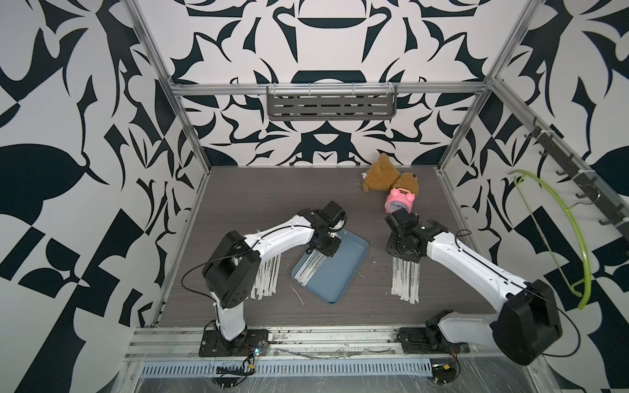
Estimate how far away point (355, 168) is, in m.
1.267
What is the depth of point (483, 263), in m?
0.492
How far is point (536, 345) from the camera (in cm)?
42.4
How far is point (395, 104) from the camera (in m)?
0.923
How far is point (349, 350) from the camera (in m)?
0.746
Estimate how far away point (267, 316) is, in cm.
81.5
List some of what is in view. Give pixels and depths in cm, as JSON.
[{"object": "white cable duct strip", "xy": [256, 368], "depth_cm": 71.9}, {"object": "green clothes hanger", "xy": [514, 174], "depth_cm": 81.6}, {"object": "brown teddy bear", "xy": [383, 175], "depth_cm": 107.6}]
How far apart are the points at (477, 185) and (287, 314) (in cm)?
88.5
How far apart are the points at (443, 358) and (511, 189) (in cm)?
59.1
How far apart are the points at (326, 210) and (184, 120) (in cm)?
74.1
